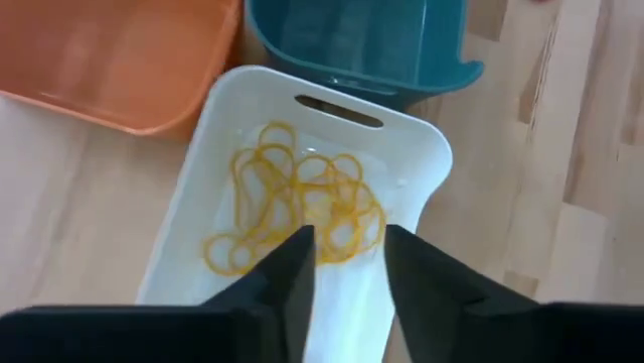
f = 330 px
Hey, how would you shift the teal basket at pixel x=374, y=48 so it ends up where the white basket at pixel x=252, y=100 is? Use the camera's left/right, up/down and forward/back.
A: left by 9 centimetres, then up by 6 centimetres, then back by 7 centimetres
B: left by 9 centimetres, then down by 6 centimetres, then back by 7 centimetres
C: right by 9 centimetres, then up by 6 centimetres, then back by 7 centimetres
D: right by 9 centimetres, then down by 6 centimetres, then back by 7 centimetres
-> B
If the robot picked up the orange basket at pixel x=115, y=62, would it need to carry it left or right to reach the white basket at pixel x=252, y=100?
A: left
B: right
-> B
Looking at this image, if the gripper moves 22 centimetres forward, will the fingertips travel beyond the orange basket at pixel x=115, y=62?
A: Yes
B: No
-> A
